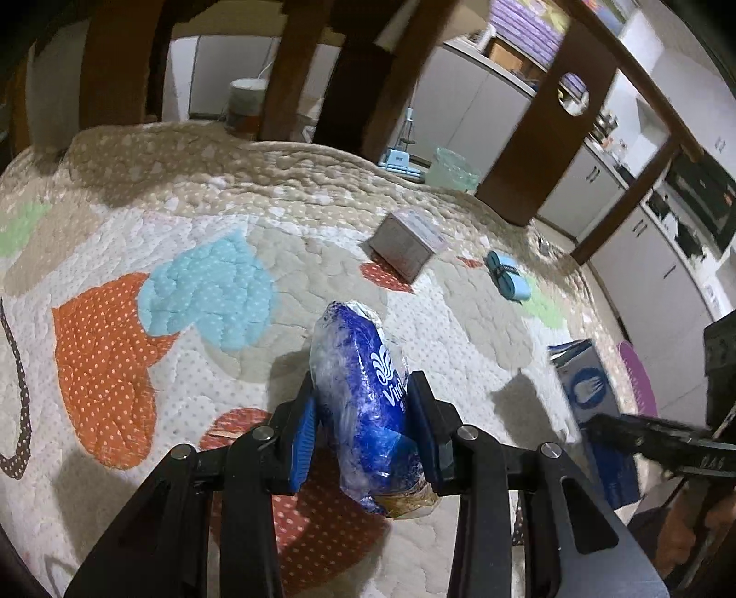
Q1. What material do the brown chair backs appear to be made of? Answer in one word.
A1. Wood

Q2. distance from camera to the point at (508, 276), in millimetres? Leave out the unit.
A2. 255

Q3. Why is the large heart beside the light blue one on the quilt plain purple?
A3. It isn't purple; it is orange-red with small pale dots.

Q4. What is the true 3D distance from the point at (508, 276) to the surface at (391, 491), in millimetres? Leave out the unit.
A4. 239

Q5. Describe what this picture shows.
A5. A black gripper holds a blue plastic-wrapped package over a quilt patterned with hearts, with a few other small items lying on it, chairs around it and a kitchen in the background.

